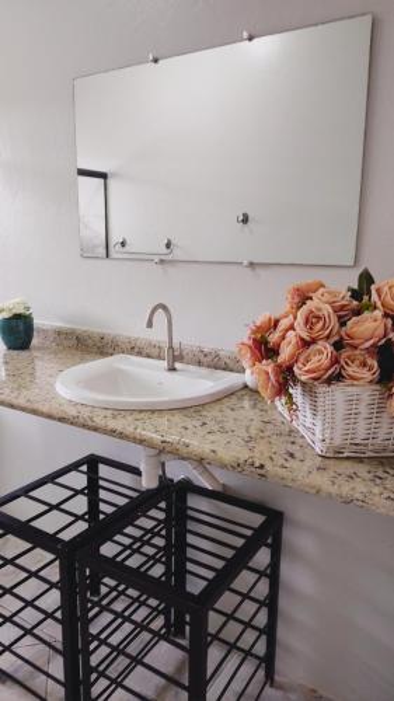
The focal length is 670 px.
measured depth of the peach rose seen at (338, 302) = 4 ft
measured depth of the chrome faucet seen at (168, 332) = 6 ft
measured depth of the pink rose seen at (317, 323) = 4 ft
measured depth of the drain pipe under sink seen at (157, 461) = 6 ft
